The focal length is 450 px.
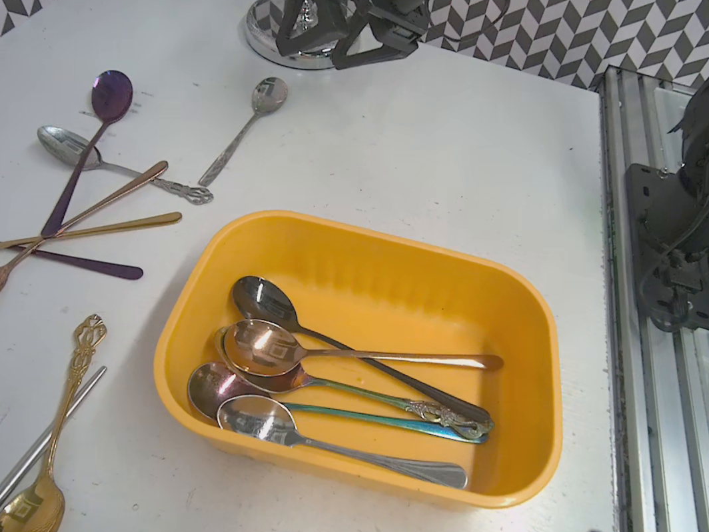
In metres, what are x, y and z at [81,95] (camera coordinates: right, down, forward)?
(-0.296, -0.172, 0.487)

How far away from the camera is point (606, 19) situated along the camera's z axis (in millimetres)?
613

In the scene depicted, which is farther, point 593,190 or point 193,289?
point 593,190

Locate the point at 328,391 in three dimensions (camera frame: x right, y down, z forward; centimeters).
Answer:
(-1.9, 8.7, 32.2)

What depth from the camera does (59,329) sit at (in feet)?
1.070

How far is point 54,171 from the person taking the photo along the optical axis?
0.418 m

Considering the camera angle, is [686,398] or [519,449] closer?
[519,449]

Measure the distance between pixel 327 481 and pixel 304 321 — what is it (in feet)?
0.373

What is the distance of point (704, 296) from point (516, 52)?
41.2 centimetres

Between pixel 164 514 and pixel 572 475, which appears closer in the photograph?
pixel 164 514

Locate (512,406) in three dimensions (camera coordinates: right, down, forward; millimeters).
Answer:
(111, 94, 317)

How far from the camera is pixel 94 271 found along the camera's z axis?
1.180ft

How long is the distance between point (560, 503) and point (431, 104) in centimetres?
41.4

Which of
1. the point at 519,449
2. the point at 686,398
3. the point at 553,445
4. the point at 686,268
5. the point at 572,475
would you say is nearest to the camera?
the point at 553,445

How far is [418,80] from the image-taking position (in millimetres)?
573

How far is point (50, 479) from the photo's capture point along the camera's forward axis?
0.259 metres

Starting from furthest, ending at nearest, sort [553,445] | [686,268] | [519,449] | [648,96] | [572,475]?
[648,96] > [686,268] > [572,475] > [519,449] > [553,445]

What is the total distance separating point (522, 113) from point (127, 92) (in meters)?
0.451

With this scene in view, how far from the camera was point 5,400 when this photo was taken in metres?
0.291

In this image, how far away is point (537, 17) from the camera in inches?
24.84

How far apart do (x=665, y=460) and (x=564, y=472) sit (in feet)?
0.258

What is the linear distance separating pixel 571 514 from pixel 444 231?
238 millimetres

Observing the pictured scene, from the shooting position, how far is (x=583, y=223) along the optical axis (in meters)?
0.463
